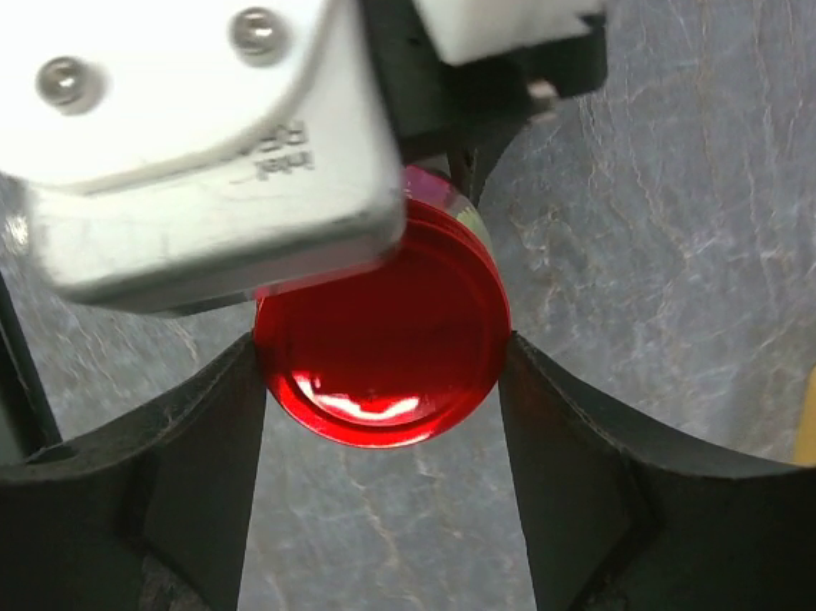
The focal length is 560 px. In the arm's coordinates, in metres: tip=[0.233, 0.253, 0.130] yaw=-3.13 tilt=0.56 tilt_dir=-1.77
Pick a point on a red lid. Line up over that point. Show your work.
Red lid: at (381, 357)
Going straight down, the gripper lands at: (385, 346)
Offset right in the picture ≈ -0.003 m
Offset up in the picture ≈ 0.004 m
Picture right, in the arm's axes = (cos(yaw), sin(yaw)) = (cos(-3.13), sin(-3.13)) = (-1.000, -0.012)
Picture up, in the arm's axes = (-sin(yaw), cos(yaw)) = (0.012, -1.000)
Move = offset right × picture right + offset up × picture up = -0.003 × (-1.000, -0.012) + 0.004 × (0.012, -1.000) = (0.003, -0.004) m
Goal = tip + move = (0.233, 0.253) + (0.003, -0.004) = (0.236, 0.249) m
Length of the move = √(0.003² + (-0.004)²) = 0.005 m
Lined up already (within 0.02 m)? 0.005 < 0.02, so yes
